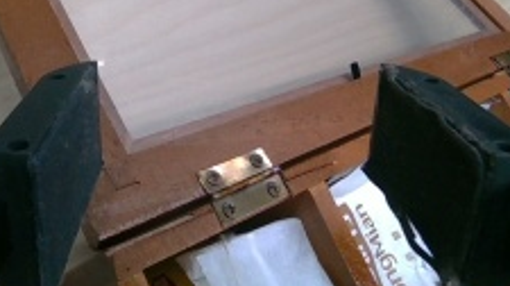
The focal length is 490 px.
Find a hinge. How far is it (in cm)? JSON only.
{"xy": [245, 184], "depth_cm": 13.4}
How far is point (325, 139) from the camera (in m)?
0.16
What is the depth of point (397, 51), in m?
0.28
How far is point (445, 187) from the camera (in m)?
0.07
